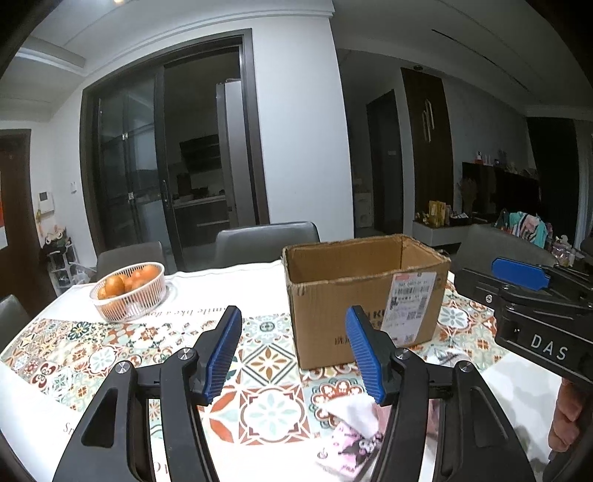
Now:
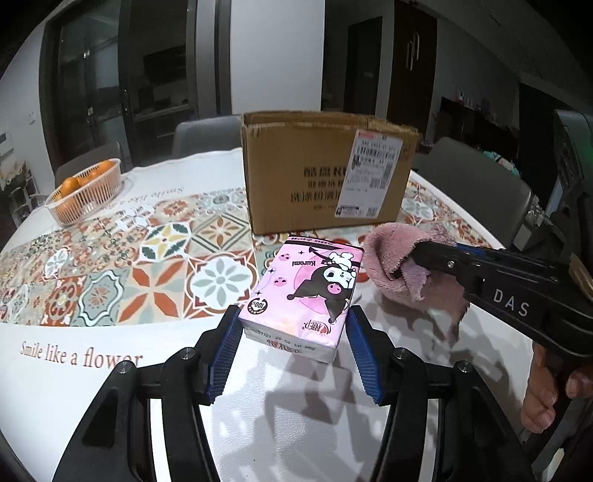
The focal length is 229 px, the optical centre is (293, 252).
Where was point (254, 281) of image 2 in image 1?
[302, 415]
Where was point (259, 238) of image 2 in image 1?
[306, 373]
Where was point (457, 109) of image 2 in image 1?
[478, 172]
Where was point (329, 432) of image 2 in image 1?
out of view
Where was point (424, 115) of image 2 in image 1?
[449, 187]
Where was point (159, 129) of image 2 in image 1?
[197, 216]
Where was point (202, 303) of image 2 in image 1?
[256, 433]
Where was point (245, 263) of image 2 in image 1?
[293, 398]
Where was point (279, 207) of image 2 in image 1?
[324, 349]
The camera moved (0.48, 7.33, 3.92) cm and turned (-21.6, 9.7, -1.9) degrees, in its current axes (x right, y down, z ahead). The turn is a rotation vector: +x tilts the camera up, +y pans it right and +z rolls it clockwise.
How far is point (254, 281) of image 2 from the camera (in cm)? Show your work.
In image 1: (302, 415)
Lens distortion: too large to triangulate
Depth by eye ~ 25.4 cm
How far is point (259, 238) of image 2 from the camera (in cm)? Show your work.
In image 1: (306, 373)
Lens distortion: too large to triangulate
Depth by eye ~ 31.1 cm
